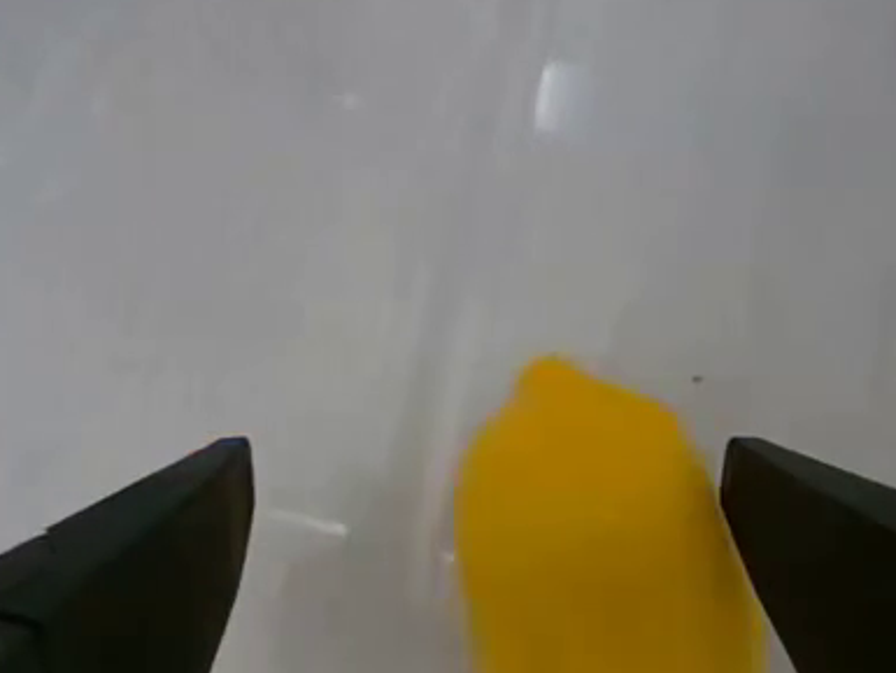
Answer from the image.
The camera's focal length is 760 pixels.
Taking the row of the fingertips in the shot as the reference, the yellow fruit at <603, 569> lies below it.
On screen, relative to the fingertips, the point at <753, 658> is lower.
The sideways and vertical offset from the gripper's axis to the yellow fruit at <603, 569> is 0.8 in right and 0.9 in down.
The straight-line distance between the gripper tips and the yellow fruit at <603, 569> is 1.2 in.
